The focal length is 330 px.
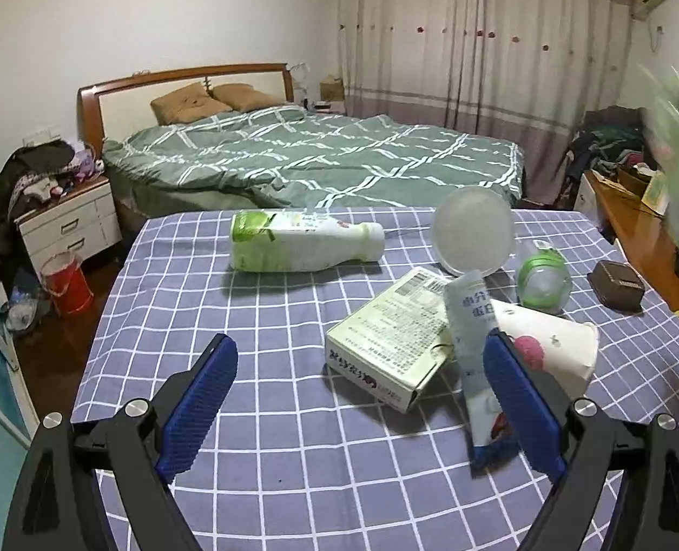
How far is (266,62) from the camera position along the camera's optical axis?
245.6 cm

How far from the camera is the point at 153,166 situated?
1.285 m

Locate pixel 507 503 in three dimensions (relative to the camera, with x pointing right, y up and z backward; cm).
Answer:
(9.3, -13.4, -13.9)

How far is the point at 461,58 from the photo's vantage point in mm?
2369

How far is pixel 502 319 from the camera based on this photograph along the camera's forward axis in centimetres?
19.5

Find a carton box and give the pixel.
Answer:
(392, 336)

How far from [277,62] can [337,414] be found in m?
3.149

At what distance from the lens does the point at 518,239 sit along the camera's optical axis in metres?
0.382

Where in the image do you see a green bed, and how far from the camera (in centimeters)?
[316, 154], 136.8 centimeters

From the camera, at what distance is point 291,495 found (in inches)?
6.01

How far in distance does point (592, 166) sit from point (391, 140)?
4.507ft

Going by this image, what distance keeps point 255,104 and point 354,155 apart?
1.270 m

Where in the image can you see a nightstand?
[68,219]

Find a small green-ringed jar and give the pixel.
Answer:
[544,280]

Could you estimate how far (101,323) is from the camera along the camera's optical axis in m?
0.263

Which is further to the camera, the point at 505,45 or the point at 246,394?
the point at 505,45

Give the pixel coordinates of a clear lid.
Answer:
(474, 230)

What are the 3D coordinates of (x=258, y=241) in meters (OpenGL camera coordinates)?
(-0.074, 0.030, -0.297)

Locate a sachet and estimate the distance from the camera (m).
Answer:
(476, 349), 0.183 m

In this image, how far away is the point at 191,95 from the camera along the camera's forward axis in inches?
72.77

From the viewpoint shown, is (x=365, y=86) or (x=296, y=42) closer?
(x=296, y=42)

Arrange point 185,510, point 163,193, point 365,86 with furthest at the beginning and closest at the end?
point 365,86 > point 163,193 > point 185,510

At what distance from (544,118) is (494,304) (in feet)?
9.650
